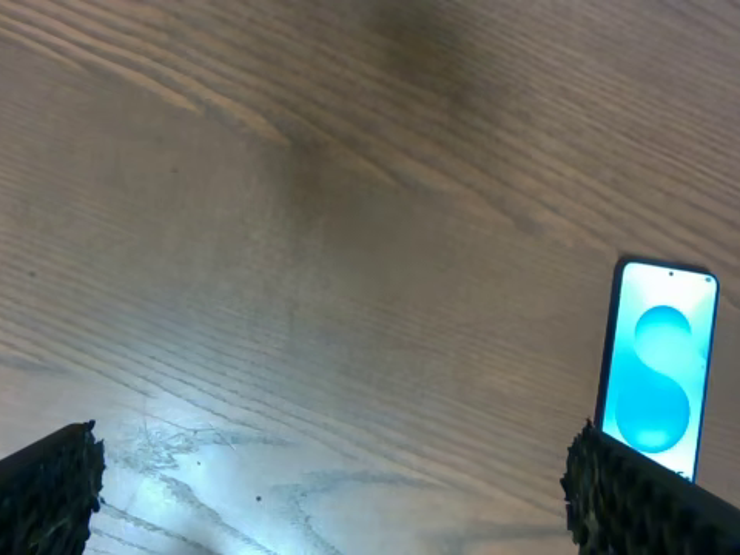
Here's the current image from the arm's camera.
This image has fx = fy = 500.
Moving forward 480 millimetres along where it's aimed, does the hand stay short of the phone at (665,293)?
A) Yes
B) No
B) No
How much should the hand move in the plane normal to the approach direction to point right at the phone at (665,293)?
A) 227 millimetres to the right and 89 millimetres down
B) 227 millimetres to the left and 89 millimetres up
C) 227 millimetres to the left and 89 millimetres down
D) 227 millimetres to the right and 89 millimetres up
A) 227 millimetres to the right and 89 millimetres down
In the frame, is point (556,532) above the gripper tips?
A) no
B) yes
A) no
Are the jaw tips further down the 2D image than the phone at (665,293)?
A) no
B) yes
B) yes
